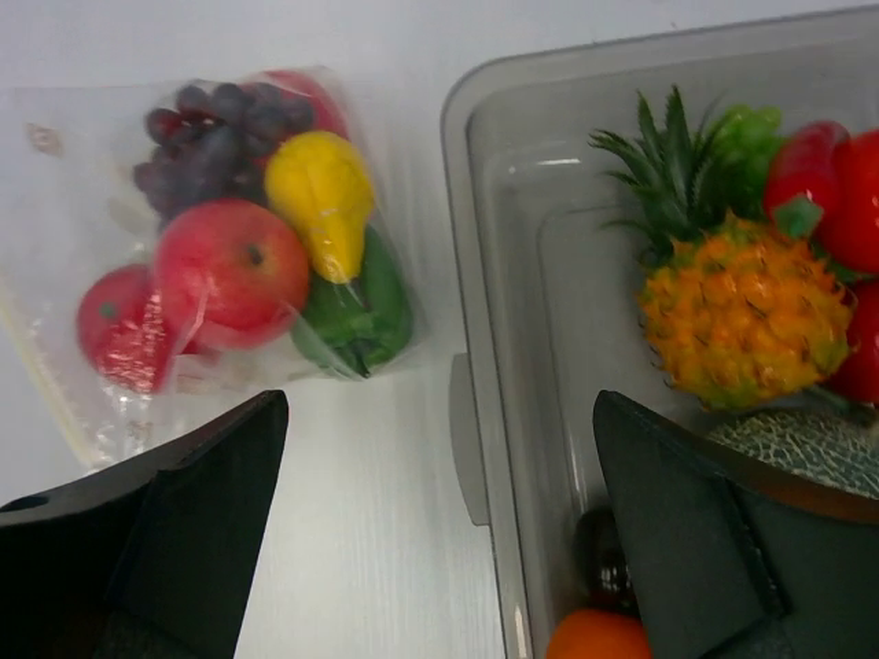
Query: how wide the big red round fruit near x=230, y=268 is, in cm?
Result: about 7.4 cm
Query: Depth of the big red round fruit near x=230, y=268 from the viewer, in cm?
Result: about 25.5 cm
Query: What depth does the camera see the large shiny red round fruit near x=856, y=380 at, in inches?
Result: about 12.2 in
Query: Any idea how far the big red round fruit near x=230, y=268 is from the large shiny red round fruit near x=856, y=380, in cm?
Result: about 35.2 cm
